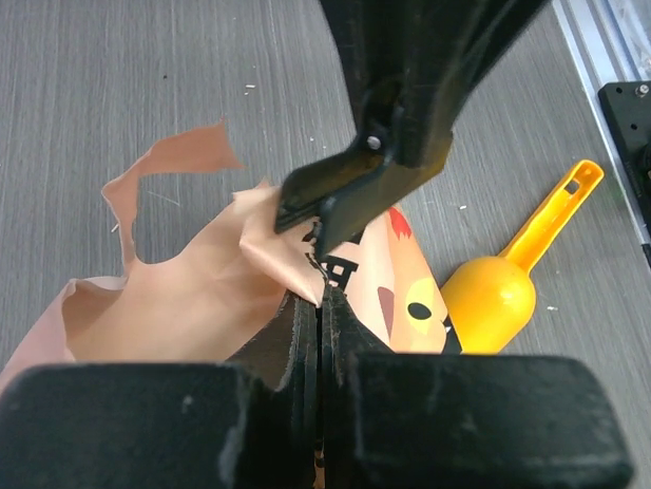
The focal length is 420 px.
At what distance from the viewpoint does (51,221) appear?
304 mm

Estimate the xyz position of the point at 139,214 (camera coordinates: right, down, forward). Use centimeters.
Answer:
(-14.0, -2.2, 31.2)

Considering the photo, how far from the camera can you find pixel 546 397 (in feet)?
0.11

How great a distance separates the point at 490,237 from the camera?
0.34 metres

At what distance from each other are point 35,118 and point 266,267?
316mm

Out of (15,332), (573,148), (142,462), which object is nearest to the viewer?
(142,462)

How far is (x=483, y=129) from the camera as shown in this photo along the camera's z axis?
368 mm

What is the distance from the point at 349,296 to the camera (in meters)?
0.15

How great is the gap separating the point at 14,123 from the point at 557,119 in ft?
1.53

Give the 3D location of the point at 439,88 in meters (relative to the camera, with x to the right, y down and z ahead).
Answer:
(0.030, -0.041, 0.109)

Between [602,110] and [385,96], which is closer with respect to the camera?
[385,96]

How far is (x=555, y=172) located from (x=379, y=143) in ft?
0.96

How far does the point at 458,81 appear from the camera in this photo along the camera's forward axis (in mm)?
119

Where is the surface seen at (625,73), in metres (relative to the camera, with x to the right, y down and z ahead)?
(0.296, -0.169, 0.404)

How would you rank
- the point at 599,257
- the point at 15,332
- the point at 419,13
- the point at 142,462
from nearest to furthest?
the point at 142,462 → the point at 419,13 → the point at 15,332 → the point at 599,257

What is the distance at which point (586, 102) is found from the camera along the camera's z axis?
15.29 inches

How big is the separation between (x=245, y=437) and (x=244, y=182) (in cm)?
30.6

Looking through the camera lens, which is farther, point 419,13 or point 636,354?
point 636,354

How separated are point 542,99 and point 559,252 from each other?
0.15 meters

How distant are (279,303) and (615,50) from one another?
18.26 inches

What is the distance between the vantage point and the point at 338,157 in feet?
0.44

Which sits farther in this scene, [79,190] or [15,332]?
[79,190]

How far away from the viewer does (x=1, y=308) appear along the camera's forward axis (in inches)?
11.10
